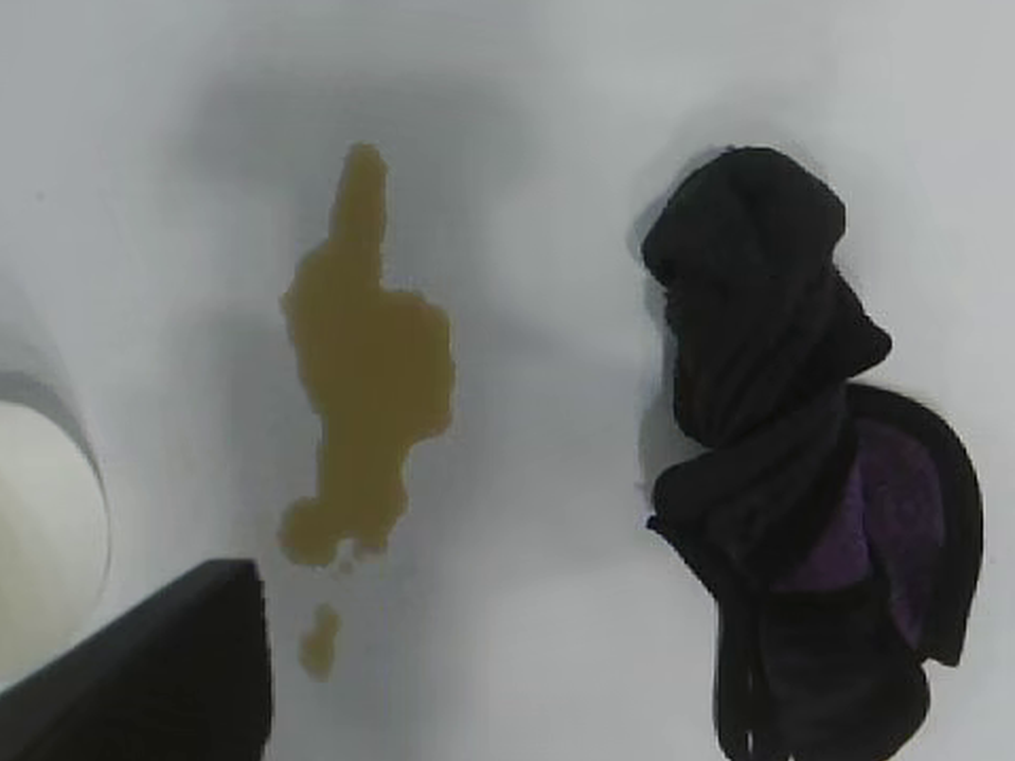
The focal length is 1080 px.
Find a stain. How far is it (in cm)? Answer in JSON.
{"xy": [321, 643], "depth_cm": 28.6}
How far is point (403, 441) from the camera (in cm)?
28.7
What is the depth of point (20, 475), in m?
0.310
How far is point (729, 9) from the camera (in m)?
0.279
